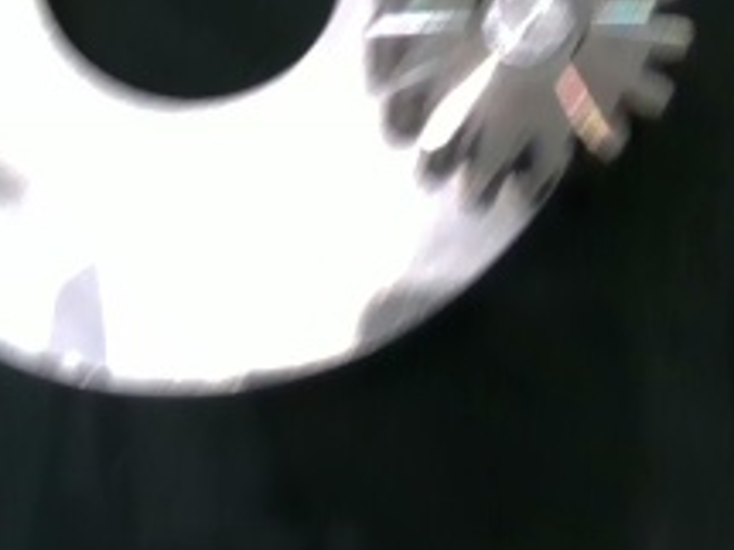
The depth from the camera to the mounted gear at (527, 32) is 0.145 m.
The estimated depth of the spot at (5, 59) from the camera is 0.172 m.
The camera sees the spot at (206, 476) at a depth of 0.176 m.
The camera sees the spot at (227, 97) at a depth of 0.179 m.
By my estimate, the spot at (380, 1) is 0.150 m from the camera.
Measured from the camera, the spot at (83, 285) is 0.170 m away.
